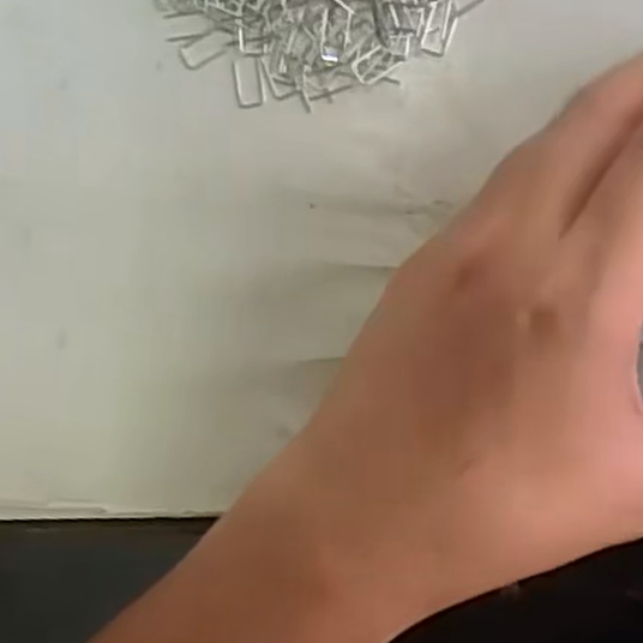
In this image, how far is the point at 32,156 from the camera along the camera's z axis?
0.30 m

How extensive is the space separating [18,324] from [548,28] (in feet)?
0.62

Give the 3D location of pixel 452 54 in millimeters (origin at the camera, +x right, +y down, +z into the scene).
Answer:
(41, -82, 273)

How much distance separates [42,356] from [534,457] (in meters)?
0.16

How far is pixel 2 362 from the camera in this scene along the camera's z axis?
0.30 metres

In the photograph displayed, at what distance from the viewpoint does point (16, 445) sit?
29.5cm

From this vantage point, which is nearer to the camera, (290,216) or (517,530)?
(517,530)

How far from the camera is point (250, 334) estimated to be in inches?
11.37

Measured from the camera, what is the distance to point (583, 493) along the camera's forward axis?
215 mm

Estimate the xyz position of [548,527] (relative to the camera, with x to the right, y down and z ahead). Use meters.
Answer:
(0.054, 0.048, 0.216)

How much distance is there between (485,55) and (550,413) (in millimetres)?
124

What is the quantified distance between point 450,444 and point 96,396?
13.1 cm

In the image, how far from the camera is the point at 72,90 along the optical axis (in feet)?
0.96

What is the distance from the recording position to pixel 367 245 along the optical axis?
282 mm

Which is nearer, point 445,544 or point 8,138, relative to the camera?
point 445,544

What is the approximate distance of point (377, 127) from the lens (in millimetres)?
278

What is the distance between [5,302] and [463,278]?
15.7 centimetres

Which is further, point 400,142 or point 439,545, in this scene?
point 400,142

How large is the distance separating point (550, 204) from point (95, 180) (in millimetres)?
152

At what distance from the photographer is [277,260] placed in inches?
11.32

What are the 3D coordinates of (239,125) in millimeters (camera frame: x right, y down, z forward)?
(-26, -62, 286)
